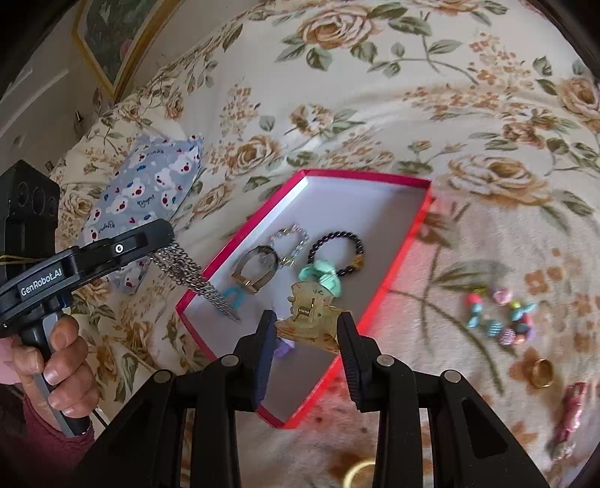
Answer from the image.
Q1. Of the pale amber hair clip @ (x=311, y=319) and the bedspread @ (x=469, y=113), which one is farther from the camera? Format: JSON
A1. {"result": "bedspread"}

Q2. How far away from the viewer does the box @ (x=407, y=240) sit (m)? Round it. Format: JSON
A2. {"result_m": 0.19}

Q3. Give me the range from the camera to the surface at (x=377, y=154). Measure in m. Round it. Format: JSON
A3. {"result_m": 0.34}

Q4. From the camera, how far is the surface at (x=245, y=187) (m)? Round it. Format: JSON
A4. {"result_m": 0.50}

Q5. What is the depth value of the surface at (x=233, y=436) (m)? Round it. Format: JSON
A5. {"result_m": 0.05}

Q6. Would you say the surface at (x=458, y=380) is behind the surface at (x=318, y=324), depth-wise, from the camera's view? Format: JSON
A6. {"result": false}

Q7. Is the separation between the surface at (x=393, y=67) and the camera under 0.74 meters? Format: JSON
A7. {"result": true}

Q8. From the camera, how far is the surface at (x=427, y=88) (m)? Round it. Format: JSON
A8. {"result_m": 0.32}

